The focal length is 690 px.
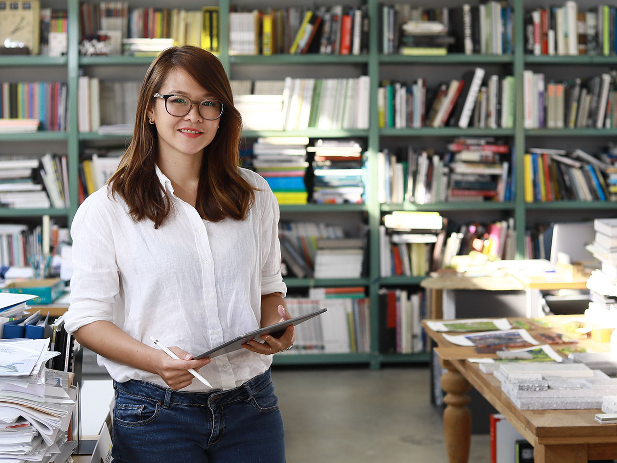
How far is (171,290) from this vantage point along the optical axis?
4.28 ft

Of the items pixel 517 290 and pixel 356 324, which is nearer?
pixel 517 290

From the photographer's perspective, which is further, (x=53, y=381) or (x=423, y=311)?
(x=423, y=311)

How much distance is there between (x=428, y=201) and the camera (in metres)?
4.38

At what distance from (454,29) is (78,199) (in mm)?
2579

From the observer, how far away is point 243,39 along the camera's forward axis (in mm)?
4261

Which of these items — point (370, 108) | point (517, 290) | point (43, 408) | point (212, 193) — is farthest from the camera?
point (370, 108)

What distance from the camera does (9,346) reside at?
122cm

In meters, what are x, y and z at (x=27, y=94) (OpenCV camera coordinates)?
(-1.72, -0.84, 4.28)

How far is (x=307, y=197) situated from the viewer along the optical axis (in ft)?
14.2

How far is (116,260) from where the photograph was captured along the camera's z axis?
131 cm

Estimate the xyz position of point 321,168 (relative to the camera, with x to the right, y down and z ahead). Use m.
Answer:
(0.08, -0.39, 4.32)

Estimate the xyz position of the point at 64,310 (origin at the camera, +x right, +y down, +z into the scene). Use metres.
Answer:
(-0.84, 0.27, 2.39)

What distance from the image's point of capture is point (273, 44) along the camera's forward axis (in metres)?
4.33

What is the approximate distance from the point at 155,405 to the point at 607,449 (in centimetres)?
104

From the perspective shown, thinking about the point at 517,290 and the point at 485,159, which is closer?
the point at 517,290

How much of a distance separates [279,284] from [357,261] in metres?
2.86

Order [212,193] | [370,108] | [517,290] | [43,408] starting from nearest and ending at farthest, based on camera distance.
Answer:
[43,408]
[212,193]
[517,290]
[370,108]

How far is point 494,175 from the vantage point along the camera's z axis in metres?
4.41

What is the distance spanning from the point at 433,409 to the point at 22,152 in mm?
3048

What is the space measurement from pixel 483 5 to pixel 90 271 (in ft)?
12.1

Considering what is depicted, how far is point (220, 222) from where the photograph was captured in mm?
1382

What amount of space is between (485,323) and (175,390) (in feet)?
5.27
